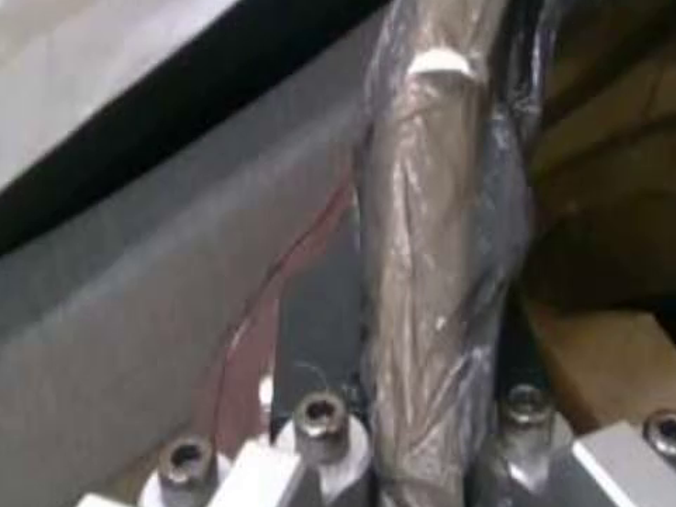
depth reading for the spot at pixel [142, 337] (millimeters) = 462
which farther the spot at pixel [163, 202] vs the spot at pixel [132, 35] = spot at pixel [163, 202]
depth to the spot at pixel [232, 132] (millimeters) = 460
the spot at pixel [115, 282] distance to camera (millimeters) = 425
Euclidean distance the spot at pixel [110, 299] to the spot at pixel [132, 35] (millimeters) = 151
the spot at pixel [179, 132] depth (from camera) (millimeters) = 442
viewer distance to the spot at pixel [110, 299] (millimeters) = 428
